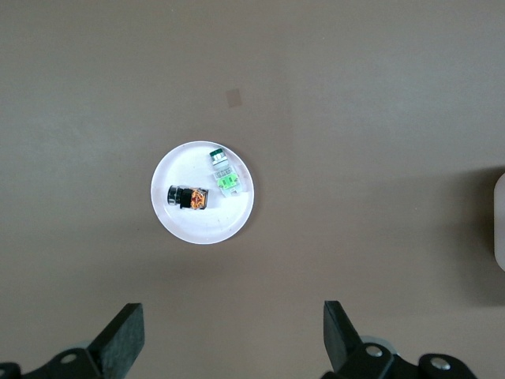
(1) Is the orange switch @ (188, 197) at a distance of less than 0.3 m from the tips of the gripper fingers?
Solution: nope
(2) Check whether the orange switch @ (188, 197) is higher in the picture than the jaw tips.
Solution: yep
